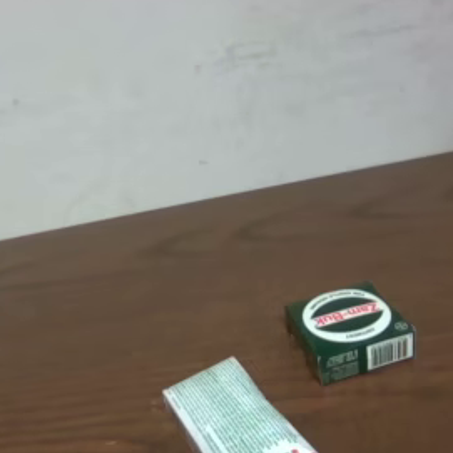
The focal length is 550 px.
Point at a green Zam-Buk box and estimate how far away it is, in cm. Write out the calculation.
Pixel: (355, 335)
Opposite edges: (301, 346), (400, 316)
Apparent span = sqrt((400 - 301)^2 + (346 - 316)^2) = 103 px
Actual span ≈ 6.4 cm
Distance = focal length * actual span / apparent span = 550 * 6.4 / 103 = 34.2 cm
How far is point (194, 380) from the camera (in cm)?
32.1
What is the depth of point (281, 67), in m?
0.542
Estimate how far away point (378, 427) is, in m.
0.303
